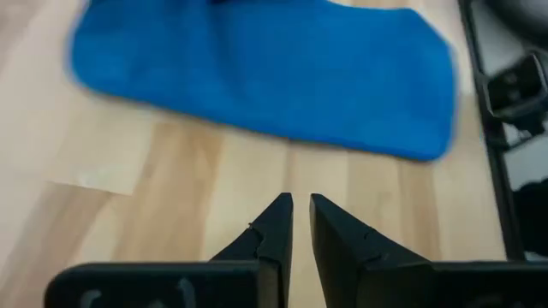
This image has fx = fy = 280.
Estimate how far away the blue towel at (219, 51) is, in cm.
22.3
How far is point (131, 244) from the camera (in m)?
0.147
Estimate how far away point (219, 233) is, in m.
0.161
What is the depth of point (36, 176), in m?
0.144
